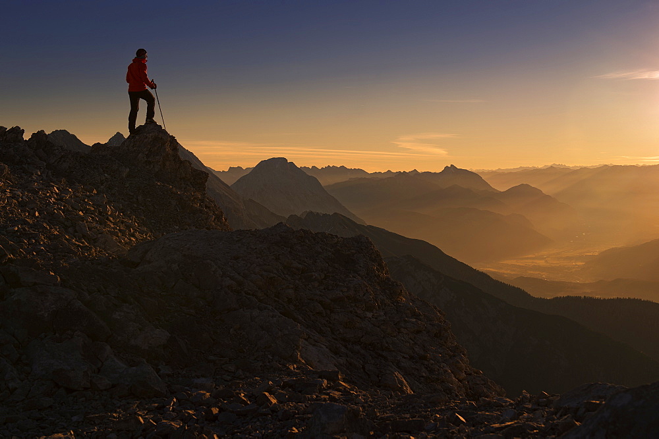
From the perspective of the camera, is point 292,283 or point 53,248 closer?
point 53,248

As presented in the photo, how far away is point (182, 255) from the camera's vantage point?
52.6 ft

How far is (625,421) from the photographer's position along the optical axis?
5.44 metres

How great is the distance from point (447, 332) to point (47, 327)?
52.3ft

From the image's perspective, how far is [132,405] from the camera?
905cm

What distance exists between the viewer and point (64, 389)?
912cm

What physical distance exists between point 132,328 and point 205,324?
212 cm

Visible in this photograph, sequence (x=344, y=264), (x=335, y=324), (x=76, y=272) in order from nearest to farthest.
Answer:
1. (x=76, y=272)
2. (x=335, y=324)
3. (x=344, y=264)

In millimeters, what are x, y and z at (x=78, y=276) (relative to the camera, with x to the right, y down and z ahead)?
(-7629, 1740, 12594)

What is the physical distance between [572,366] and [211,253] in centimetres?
8462

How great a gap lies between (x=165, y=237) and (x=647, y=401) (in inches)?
660

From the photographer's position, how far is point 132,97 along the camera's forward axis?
23.5 metres

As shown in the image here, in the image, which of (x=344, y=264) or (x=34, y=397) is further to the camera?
(x=344, y=264)

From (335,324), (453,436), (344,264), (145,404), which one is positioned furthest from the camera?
(344,264)

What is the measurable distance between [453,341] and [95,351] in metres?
15.6

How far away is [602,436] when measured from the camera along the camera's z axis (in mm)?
5508

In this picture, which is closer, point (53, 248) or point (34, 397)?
point (34, 397)

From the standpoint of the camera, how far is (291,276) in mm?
17141

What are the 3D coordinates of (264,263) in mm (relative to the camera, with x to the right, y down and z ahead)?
(-2649, 1802, 16938)

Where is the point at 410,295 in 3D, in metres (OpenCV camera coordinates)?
(4.43, 4.16, 22.58)

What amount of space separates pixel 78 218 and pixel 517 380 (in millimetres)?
83943

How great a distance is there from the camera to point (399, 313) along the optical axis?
1848cm

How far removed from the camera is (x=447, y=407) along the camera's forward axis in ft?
33.7
